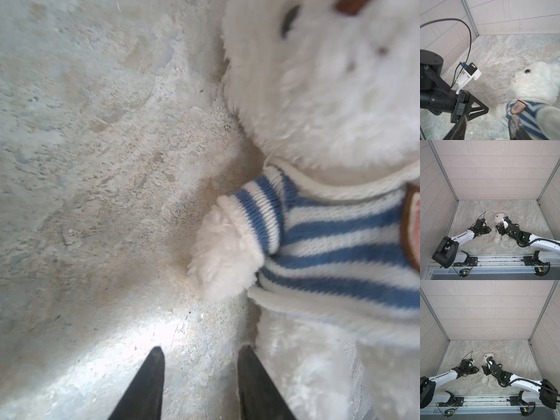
The gap between the jaw tips and the blue-and-white striped shirt at column 345, row 233 is about 8.5 cm.
